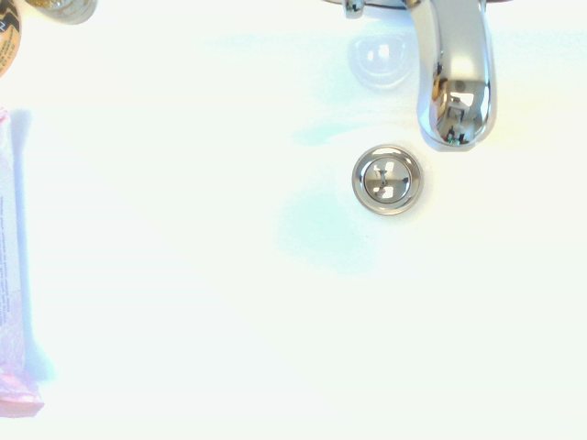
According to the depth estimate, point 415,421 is 16.1 in from the camera.
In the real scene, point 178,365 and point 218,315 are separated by 1.9 in, point to point.
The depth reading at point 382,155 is 16.7 in.
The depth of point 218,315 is 16.7 in.
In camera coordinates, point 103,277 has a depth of 17.0 in.
